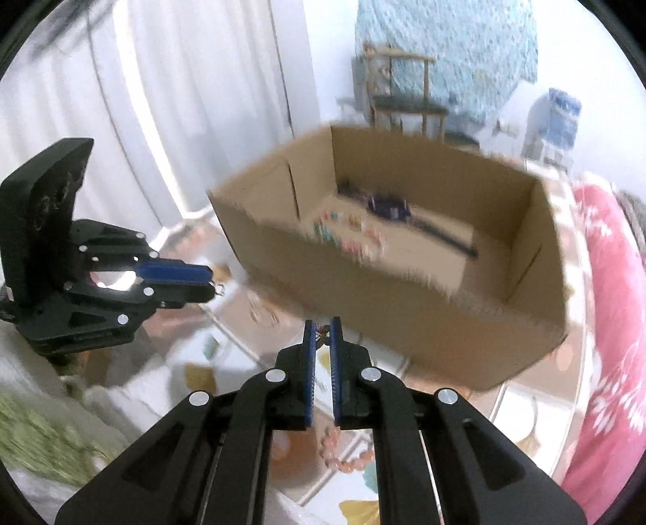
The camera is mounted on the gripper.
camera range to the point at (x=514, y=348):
0.11 m
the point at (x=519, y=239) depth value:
0.24 m
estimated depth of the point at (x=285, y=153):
0.26 m
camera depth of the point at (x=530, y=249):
0.20 m
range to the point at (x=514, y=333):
0.11 m
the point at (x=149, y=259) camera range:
0.15 m
